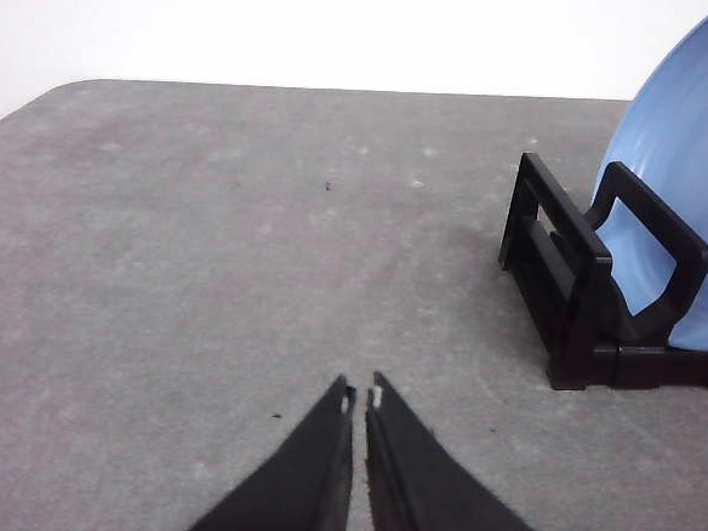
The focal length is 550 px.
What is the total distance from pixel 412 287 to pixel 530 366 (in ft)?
0.291

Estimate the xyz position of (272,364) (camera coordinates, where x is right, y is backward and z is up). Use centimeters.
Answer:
(-4.3, -28.8, -5.1)

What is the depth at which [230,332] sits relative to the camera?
307mm

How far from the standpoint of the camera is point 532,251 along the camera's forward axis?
0.321 meters

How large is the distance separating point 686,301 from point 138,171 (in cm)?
42.1

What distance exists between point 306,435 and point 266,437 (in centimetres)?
16.3

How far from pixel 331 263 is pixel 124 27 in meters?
0.497

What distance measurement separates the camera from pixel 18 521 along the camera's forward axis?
21.4 cm

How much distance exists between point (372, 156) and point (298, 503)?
466mm

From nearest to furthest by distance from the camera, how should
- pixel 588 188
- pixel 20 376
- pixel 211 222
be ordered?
pixel 20 376
pixel 211 222
pixel 588 188

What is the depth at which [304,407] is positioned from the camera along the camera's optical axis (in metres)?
0.264

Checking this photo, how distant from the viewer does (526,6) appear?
639 mm

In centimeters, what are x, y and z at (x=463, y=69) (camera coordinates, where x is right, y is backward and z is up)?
(13.7, -68.3, 24.4)

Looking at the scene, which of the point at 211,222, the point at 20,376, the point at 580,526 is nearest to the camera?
the point at 580,526

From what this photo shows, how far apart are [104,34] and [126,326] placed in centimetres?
52.0

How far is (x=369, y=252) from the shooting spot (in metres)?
0.380

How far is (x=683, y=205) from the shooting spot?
0.325 metres

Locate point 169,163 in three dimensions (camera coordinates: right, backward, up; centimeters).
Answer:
(-16.7, -49.8, 9.2)

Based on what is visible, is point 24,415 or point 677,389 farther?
point 677,389

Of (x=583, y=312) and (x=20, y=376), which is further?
(x=20, y=376)

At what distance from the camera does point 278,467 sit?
86mm

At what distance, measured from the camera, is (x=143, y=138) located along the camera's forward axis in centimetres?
54.3

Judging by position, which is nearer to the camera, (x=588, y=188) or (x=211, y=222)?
(x=211, y=222)
